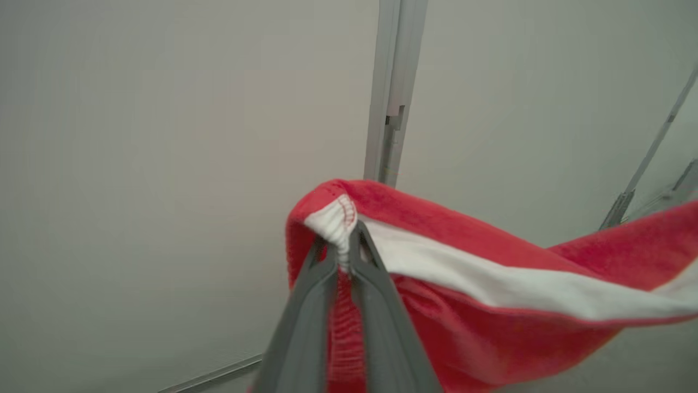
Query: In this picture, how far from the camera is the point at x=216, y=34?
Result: 243 mm.
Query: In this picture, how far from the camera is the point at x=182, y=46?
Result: 239 mm.
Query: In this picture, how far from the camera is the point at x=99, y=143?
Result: 248 mm.
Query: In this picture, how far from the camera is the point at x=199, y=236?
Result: 337 mm.
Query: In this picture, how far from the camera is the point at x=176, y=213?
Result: 312 mm.
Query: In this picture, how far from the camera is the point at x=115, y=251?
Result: 306 mm.
